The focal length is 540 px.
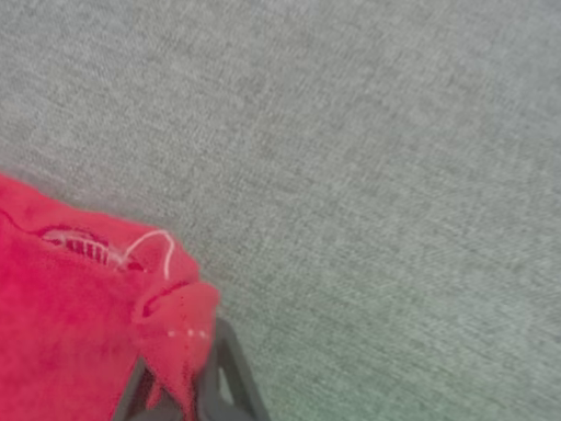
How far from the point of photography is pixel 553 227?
152 millimetres

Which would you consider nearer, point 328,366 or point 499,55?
point 328,366

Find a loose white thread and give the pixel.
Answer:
(170, 250)

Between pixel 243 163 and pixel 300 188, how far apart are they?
0.052 ft

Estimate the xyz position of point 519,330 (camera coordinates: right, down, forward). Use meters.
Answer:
(0.056, 0.029, 0.140)

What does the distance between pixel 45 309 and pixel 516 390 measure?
109mm

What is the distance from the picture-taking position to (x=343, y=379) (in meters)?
0.13

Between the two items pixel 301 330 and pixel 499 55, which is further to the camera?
pixel 499 55

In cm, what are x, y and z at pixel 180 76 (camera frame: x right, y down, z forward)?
(-2.7, -3.7, 14.8)

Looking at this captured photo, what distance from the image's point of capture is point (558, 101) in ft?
0.55

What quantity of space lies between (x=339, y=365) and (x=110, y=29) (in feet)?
0.36

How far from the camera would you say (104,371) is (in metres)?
0.10

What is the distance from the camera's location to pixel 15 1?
0.486ft

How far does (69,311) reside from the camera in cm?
10.8

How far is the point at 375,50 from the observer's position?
0.16m

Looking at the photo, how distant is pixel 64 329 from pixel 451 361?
90mm

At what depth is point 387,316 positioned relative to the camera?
13.5 cm
